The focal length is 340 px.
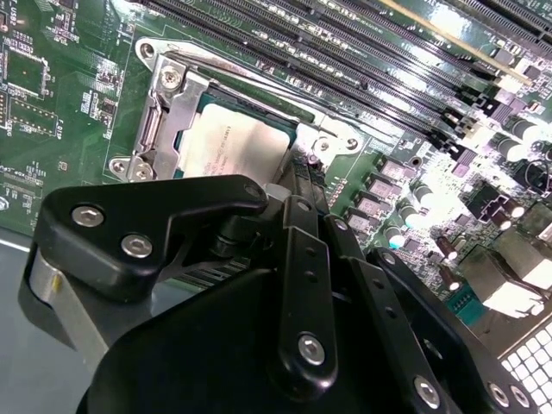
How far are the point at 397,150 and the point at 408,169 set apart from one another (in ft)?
0.035

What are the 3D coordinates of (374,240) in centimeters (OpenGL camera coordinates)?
(5.3, -1.9, -18.1)

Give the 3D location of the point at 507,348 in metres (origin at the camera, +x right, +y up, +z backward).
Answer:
(0.118, -0.073, -0.171)

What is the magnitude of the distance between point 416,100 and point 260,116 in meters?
0.065

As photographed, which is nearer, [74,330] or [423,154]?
[74,330]

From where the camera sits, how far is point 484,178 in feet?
0.533

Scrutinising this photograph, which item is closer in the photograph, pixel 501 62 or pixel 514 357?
pixel 501 62

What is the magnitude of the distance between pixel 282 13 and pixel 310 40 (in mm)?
15

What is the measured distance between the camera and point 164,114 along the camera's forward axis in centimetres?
14.4

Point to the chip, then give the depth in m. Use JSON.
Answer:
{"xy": [237, 147], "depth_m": 0.148}

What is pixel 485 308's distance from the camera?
0.188 meters

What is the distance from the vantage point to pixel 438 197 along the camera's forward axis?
16.8 centimetres

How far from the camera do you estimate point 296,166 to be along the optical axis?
6.14 inches

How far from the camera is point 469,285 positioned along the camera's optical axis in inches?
7.57

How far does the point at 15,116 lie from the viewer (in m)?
0.151

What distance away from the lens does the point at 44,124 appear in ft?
0.500

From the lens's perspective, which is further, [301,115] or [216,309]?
[301,115]

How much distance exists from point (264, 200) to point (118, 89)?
85mm
